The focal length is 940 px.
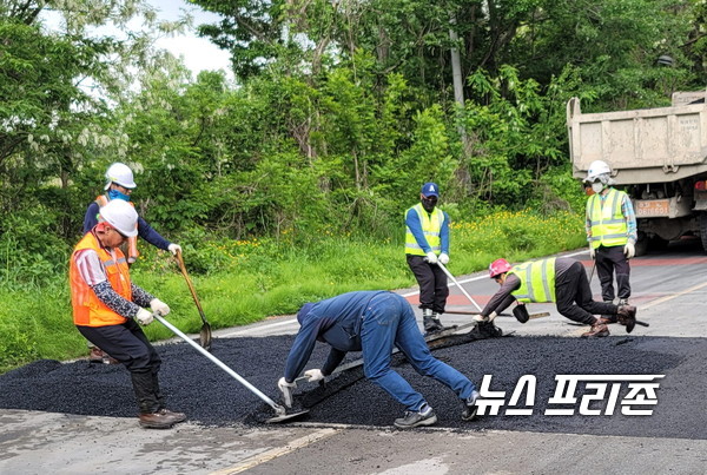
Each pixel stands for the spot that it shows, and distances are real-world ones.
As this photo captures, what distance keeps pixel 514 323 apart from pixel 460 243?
807 cm

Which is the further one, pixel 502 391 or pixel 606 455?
pixel 502 391

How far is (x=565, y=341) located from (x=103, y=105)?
30.1ft

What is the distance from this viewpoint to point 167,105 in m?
18.4

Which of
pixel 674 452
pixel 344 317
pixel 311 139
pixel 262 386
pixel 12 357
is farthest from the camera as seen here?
pixel 311 139

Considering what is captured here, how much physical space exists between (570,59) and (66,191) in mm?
16725

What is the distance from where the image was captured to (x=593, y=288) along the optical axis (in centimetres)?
1300

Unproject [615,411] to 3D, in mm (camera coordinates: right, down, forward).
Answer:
(1682, 1119, 6051)

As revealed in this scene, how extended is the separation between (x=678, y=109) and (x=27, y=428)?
12.5 metres

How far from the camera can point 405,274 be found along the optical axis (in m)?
15.8

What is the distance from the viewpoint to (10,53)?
13.7 meters

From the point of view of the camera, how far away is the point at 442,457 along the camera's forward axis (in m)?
5.31

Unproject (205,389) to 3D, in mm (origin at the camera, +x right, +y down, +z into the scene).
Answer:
(-1197, 1231, 7637)

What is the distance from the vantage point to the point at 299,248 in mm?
17359

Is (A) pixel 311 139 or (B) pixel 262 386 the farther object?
(A) pixel 311 139

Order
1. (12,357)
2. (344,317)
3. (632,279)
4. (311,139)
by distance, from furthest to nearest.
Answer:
(311,139) > (632,279) > (12,357) > (344,317)

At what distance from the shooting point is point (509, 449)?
5.38m

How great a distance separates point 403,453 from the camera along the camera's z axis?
5.46 m

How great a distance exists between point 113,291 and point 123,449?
1.12 meters

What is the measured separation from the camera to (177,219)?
703 inches

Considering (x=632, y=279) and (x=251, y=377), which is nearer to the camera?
(x=251, y=377)

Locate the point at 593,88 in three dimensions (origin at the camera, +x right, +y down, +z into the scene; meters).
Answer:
(6.58, -4.08, 25.89)

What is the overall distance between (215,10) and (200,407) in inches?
849
